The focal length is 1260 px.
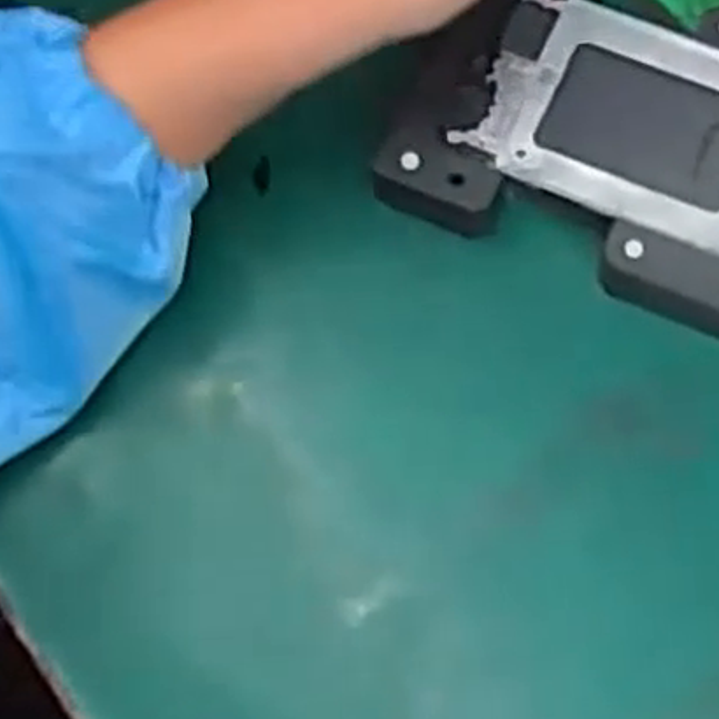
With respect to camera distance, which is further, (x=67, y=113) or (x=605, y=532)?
(x=605, y=532)

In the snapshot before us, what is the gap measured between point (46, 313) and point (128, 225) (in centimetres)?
3.6

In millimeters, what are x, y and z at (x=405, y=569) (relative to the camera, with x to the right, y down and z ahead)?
(16, 68, 418)

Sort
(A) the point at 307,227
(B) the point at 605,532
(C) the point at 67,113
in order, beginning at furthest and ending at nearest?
(A) the point at 307,227 > (B) the point at 605,532 > (C) the point at 67,113

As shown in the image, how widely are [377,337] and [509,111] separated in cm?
9.2

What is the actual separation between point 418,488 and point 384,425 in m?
0.025

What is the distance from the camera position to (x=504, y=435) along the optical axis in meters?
0.431

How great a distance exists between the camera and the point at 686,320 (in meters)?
0.419

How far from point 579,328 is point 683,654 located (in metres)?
0.113

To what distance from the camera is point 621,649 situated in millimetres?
403

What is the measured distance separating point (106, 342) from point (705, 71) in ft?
0.736

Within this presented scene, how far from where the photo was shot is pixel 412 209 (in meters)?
0.438

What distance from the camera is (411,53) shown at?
451mm

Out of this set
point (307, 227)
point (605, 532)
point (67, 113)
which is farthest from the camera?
point (307, 227)

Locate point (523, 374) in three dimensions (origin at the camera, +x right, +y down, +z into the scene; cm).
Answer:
(5.7, 0.5, 43.5)

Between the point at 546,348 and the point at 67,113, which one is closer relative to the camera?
the point at 67,113

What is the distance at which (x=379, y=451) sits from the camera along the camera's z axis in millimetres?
435

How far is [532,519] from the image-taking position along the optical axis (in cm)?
41.9

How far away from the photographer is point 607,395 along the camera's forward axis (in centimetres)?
42.7

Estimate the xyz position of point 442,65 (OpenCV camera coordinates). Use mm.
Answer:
(30, -106, 448)

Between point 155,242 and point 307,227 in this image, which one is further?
point 307,227

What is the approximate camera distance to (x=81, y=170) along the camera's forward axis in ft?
1.225

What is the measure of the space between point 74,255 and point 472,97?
0.491 feet
